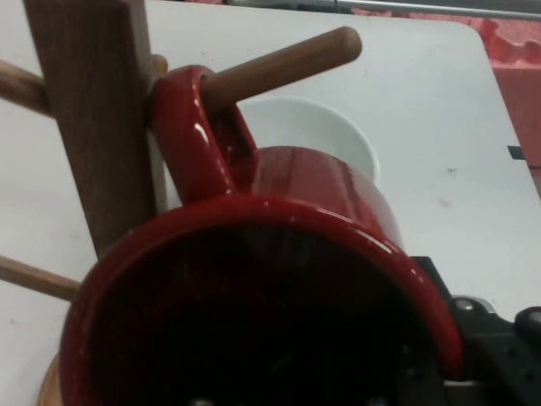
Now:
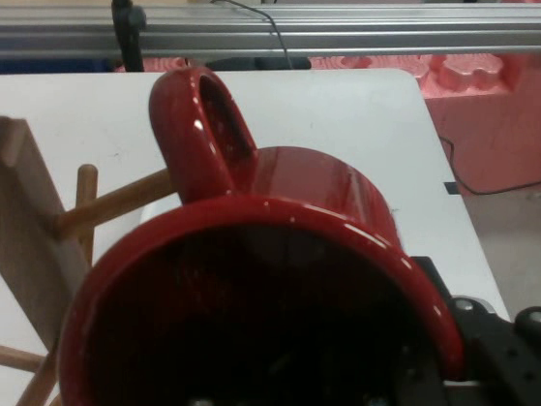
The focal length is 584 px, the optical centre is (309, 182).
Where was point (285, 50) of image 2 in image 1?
[336, 0]
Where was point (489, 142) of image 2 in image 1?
[531, 121]
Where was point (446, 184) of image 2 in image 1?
[510, 148]
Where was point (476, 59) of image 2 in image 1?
[529, 30]
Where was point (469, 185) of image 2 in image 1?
hidden
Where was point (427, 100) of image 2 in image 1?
hidden
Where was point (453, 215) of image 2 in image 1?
[516, 183]
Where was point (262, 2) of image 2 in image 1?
out of view
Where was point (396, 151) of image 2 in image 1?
[456, 108]
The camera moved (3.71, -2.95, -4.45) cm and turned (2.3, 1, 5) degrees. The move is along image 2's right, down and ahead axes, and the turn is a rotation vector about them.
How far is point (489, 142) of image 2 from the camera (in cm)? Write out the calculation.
Same point in image 1: (531, 121)
Lens distortion: small
Corrected for the turn = (531, 121) rotated by (-2.3, -1, -5) degrees = (513, 126)
Shift in x = 513 − 489 = 24 px
Pixels from centre = 513 − 309 = 204 px
Depth = (focal length × move right − pixels from centre × move ahead) ÷ shift = (584 × 3.71 − 204 × (-4.45)) ÷ 24 = (2166.64 − (-907.8)) ÷ 24 = 3074.44 ÷ 24 = 128.1 cm
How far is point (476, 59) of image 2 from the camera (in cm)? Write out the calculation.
Same point in image 1: (529, 30)
Lens distortion: small
Corrected for the turn = (529, 30) rotated by (-2.3, -1, -5) degrees = (502, 38)
Shift in x = 502 − 476 = 26 px
Pixels from centre = 502 − 309 = 193 px
Depth = (focal length × move right − pixels from centre × move ahead) ÷ shift = (584 × 3.71 − 193 × (-4.45)) ÷ 26 = (2166.64 − (-858.85)) ÷ 26 = 3025.49 ÷ 26 = 116.4 cm
